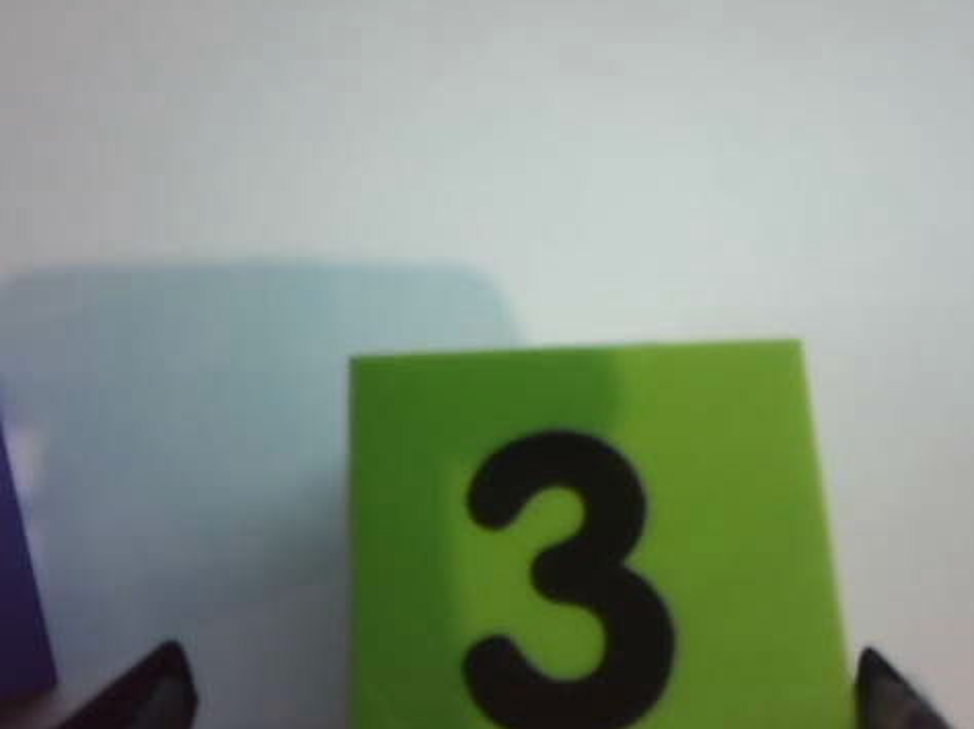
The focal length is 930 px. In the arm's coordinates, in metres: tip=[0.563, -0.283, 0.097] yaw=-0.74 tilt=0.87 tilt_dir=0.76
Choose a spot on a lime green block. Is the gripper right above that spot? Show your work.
Lime green block: at (629, 481)
Going straight down, the gripper lands at: (518, 681)
Offset right in the picture: about 0.010 m
Offset up in the picture: about 0.019 m
Picture right, in the arm's axes = (cos(yaw), sin(yaw)) = (cos(-0.74), sin(-0.74)) = (0.738, -0.674)
Picture up, in the arm's axes = (-sin(yaw), cos(yaw)) = (0.674, 0.738)
Move = offset right * picture right + offset up * picture up = 0.010 * (0.738, -0.674) + 0.019 * (0.674, 0.738) = (0.020, 0.007) m
Target = tip + move = (0.563, -0.283) + (0.020, 0.007) = (0.583, -0.276) m
Distance to move = sqrt(0.020^2 + 0.007^2) = 0.021 m
Lined up (within 0.02 m)? 0.021 >= 0.02, so no
